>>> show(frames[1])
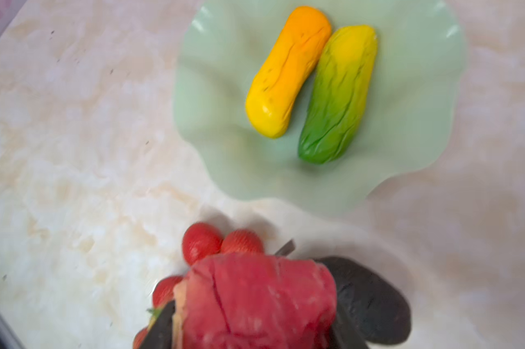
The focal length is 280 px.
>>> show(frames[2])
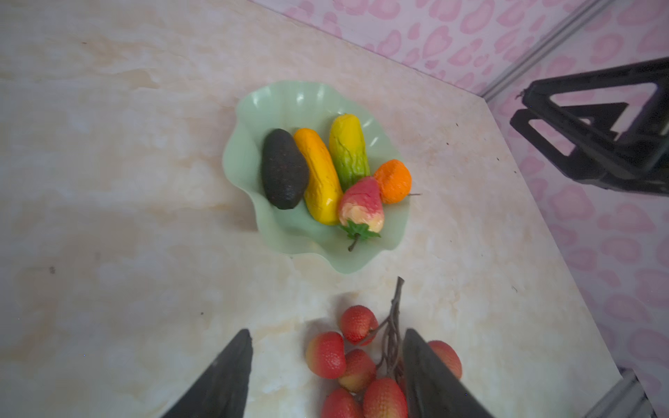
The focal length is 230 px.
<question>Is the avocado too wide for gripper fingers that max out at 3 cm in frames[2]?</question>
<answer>yep</answer>
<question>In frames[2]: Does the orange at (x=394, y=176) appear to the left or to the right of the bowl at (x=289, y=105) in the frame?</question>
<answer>right</answer>
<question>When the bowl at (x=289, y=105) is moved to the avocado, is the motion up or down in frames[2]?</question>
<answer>down</answer>
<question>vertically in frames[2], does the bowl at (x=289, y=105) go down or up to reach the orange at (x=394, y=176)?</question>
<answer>down</answer>
